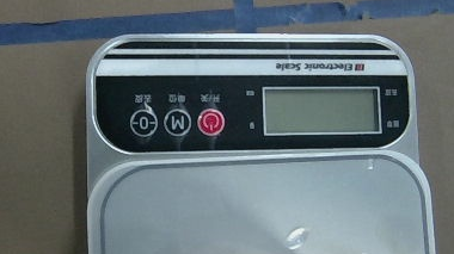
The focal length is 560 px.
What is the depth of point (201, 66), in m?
0.24
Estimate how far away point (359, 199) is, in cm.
23.2
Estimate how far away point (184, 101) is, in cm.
24.1
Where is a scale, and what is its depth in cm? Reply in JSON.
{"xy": [252, 156], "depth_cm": 22.8}
